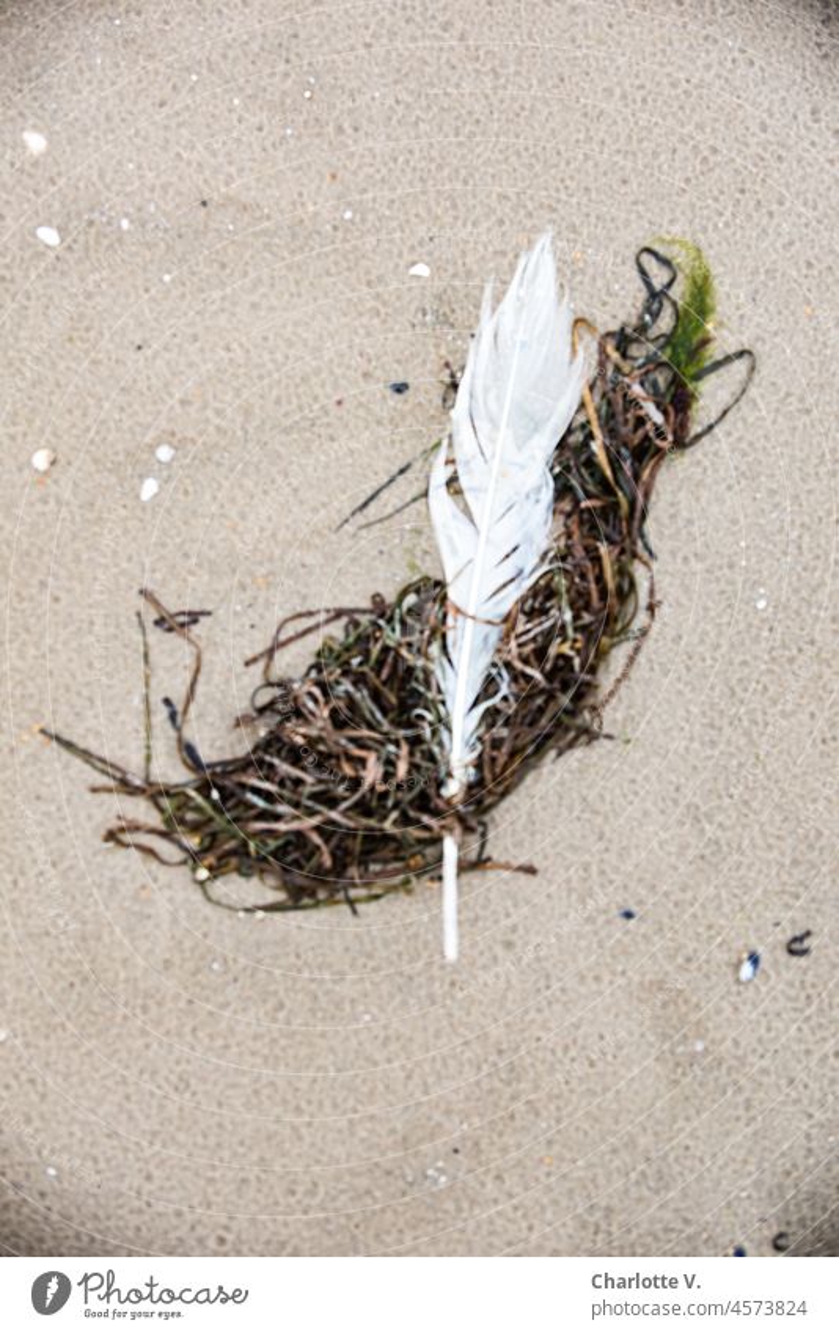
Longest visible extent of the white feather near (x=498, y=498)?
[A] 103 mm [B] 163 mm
[B] 163 mm

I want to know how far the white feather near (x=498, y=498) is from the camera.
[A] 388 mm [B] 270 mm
[A] 388 mm

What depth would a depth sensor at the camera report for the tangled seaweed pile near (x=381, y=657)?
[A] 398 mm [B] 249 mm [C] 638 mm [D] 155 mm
[A] 398 mm

